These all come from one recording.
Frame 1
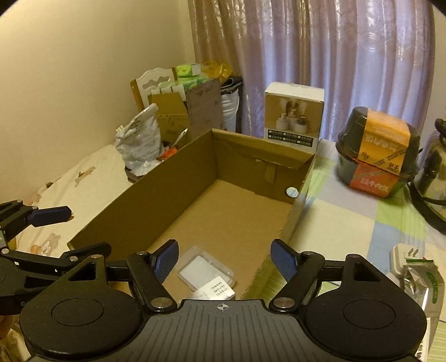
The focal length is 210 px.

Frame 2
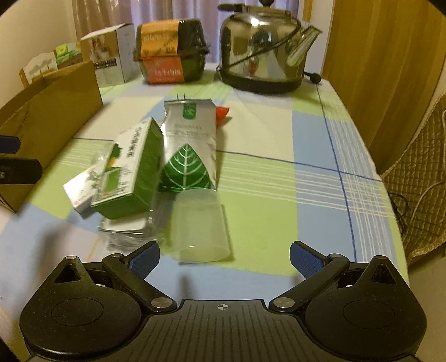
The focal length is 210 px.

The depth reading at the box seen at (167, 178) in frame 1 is 33.9 cm.
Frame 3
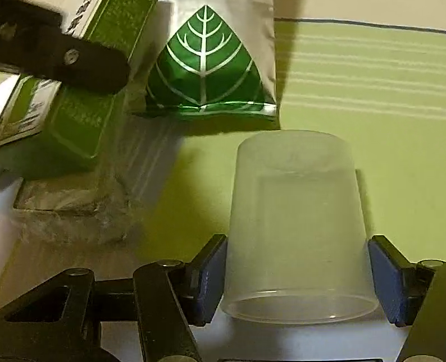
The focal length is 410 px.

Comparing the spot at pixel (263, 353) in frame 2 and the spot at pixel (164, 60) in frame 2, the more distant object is the spot at pixel (164, 60) in frame 2.
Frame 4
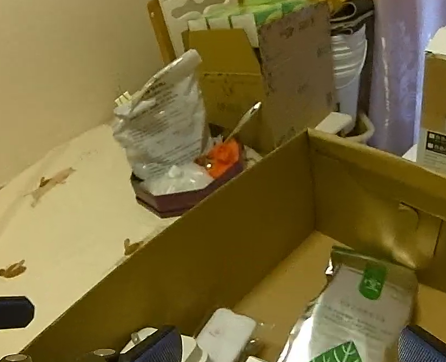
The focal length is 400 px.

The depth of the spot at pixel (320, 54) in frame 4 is 120.6 cm.
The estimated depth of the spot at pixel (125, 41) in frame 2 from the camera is 43.3 cm.
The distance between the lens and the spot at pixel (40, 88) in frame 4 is 132.9 cm.
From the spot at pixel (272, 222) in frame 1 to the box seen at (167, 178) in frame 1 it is 20.3 cm.
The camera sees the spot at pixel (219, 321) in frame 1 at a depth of 5.1 cm.
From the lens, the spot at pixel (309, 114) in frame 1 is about 39.1 cm away.
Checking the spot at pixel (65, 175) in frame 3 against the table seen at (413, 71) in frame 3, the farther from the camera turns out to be the table seen at (413, 71) in frame 3.
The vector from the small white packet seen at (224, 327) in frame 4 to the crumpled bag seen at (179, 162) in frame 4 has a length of 76.3 cm.
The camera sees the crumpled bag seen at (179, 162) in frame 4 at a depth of 104.2 cm.
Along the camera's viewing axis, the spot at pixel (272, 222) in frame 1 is 37.4 cm out.
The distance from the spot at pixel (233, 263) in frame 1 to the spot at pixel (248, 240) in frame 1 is 5.2 cm.
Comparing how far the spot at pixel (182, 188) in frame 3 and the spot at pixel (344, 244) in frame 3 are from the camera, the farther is the spot at pixel (182, 188) in frame 3.
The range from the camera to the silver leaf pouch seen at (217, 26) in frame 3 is 21.7 cm.
